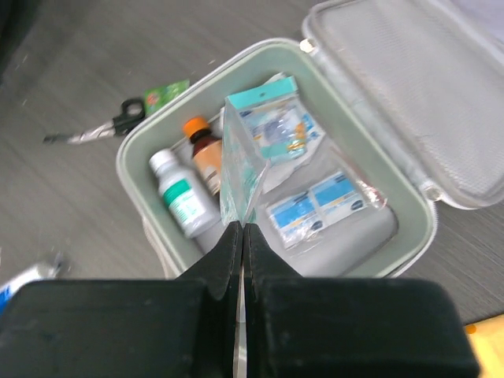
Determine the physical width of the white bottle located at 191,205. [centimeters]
4.3

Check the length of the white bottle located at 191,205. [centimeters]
10.2

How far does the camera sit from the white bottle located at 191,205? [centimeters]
32.5

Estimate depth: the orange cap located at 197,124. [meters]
0.349

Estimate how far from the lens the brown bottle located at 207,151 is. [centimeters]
33.3

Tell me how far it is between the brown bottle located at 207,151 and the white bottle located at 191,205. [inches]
2.4

